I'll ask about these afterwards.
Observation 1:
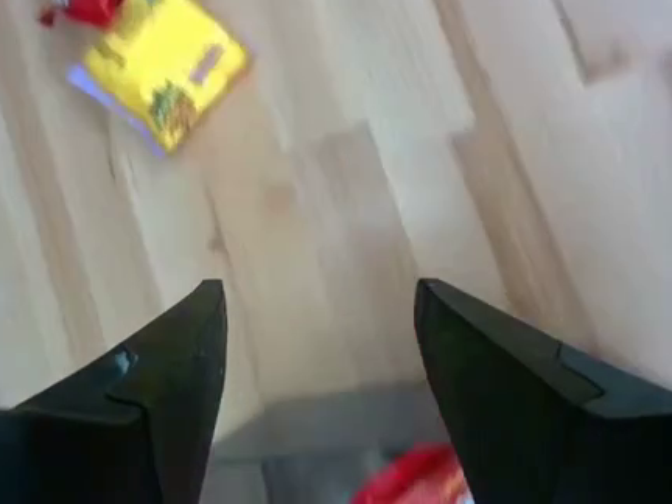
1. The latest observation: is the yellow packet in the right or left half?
left
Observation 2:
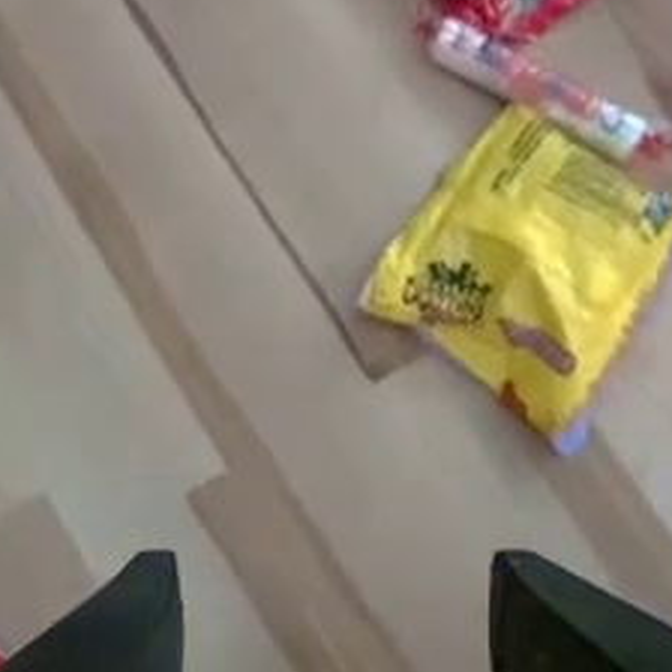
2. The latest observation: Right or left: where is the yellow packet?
right
